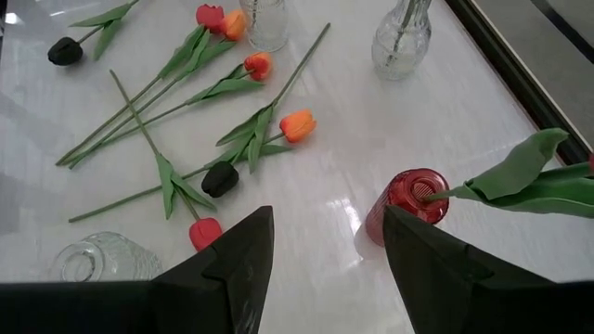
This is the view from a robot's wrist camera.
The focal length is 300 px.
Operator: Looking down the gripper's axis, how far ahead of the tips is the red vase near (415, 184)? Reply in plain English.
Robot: The red vase near (415, 184): 12.7 cm.
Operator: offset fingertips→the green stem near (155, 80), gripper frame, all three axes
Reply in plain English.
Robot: It's 22.8 cm left, 2.2 cm up and 36.5 cm forward.
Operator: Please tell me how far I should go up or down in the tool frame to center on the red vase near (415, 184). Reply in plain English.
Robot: In gripper coordinates, the vertical correction needed to align with the red vase near (415, 184) is 4.1 cm down.
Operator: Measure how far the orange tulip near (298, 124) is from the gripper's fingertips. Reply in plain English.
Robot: Estimated at 27.5 cm.
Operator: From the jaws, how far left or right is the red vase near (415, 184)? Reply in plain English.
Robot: Around 8.0 cm right.
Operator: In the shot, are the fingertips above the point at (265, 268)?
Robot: Yes.
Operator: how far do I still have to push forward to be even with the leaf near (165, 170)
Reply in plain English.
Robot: It's 25.1 cm.
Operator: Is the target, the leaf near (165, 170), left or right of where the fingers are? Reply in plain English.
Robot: Left, I think.
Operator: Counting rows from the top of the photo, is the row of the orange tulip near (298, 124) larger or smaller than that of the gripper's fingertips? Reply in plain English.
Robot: The row number is smaller for the orange tulip near (298, 124).
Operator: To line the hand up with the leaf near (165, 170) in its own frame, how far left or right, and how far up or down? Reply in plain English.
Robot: To line the gripper up with the leaf near (165, 170) in its own frame, it should move 18.0 cm left and 7.7 cm down.
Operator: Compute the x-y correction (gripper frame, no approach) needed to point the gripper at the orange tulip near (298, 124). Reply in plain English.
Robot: The sideways and vertical offset from the gripper's axis to the orange tulip near (298, 124) is 1.6 cm left and 2.5 cm down.
